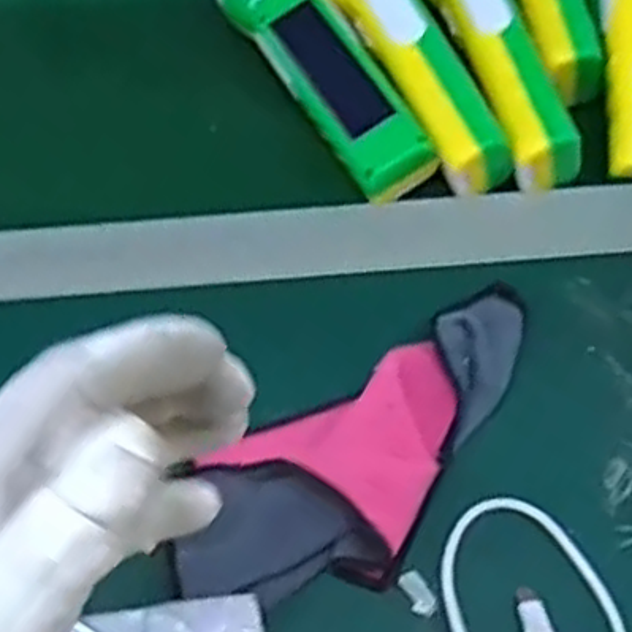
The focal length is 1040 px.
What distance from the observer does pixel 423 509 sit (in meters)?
0.45

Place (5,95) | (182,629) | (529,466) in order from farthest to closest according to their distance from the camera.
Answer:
(5,95), (529,466), (182,629)

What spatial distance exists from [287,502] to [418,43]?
0.839 feet

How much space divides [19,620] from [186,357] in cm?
8.1

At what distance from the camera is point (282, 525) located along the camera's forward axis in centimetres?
43.7

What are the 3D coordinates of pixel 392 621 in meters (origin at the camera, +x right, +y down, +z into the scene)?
(0.032, 0.127, 0.423)

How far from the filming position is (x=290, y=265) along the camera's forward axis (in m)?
0.53

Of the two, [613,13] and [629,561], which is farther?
[613,13]

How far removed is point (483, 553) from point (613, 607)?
5.8cm

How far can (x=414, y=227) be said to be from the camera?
52.8 centimetres

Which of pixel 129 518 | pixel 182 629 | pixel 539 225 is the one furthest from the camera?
pixel 539 225

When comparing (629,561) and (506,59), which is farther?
(506,59)

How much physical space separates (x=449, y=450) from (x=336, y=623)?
0.300 feet

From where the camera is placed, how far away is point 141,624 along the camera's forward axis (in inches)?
16.52

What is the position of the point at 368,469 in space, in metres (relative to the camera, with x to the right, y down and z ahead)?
(0.022, 0.064, 0.431)

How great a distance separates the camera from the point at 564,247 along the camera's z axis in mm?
522

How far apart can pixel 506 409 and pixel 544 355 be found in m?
0.04

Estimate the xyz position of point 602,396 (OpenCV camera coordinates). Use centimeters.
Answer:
(13.2, 3.7, 47.6)

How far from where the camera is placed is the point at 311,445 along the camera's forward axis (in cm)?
44.5

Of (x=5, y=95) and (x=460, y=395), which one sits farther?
(x=5, y=95)

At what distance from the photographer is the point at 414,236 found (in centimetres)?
52.6

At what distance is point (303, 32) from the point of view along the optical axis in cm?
57.7

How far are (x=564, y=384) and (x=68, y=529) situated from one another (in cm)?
30.0
